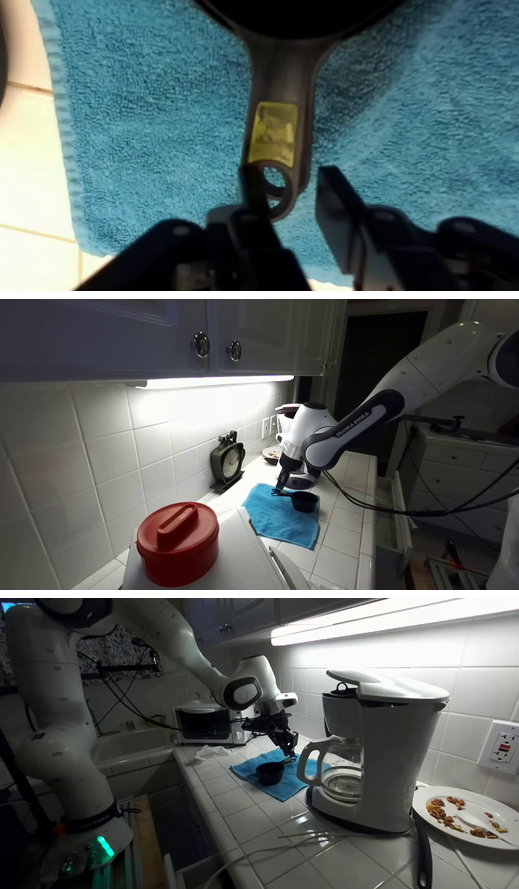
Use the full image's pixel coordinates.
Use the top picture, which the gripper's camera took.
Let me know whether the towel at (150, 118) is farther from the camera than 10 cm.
yep
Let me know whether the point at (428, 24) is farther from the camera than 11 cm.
yep
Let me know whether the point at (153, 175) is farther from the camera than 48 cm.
nope
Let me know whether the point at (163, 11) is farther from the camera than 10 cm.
yep
